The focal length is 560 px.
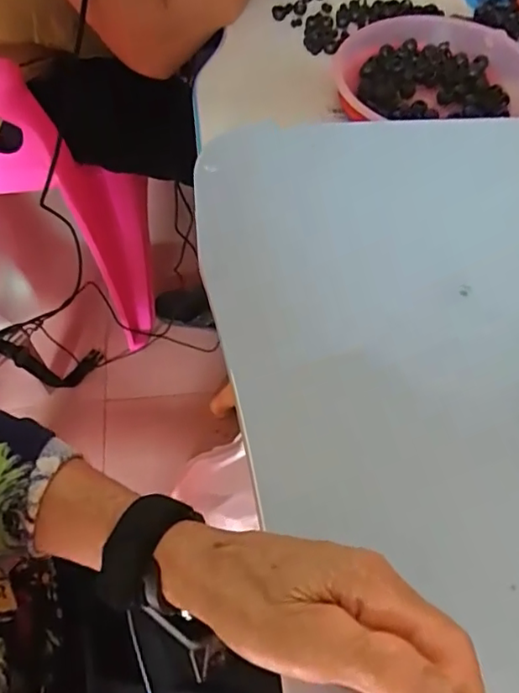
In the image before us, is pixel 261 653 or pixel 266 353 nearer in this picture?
pixel 261 653

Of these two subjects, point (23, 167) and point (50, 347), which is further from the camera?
point (50, 347)

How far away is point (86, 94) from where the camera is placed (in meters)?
0.669

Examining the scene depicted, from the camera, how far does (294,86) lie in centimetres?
59.3

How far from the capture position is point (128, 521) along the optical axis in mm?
277

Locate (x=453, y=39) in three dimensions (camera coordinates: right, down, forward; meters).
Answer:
(0.204, -0.323, 0.563)

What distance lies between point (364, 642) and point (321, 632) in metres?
0.017

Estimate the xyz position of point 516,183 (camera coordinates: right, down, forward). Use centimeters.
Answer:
(19.0, -12.1, 40.9)

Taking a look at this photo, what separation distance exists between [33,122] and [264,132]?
40.3cm

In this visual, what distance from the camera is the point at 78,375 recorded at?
1119 millimetres

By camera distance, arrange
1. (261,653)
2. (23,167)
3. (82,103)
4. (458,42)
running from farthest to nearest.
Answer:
(23,167) > (82,103) > (458,42) > (261,653)

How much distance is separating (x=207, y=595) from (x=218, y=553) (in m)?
0.017

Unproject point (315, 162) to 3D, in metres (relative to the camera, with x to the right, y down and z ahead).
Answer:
(0.040, -0.133, 0.392)

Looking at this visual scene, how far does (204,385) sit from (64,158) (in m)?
0.506

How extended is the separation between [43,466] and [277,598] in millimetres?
143

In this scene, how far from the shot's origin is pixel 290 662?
0.228 metres

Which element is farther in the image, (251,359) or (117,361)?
(117,361)

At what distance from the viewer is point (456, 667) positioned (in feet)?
0.771

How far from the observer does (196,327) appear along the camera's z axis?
3.726ft

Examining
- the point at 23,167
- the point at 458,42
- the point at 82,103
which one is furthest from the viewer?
the point at 23,167

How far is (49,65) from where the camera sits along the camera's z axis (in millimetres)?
646

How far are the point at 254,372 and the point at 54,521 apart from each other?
15.0cm

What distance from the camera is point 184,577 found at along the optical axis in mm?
256
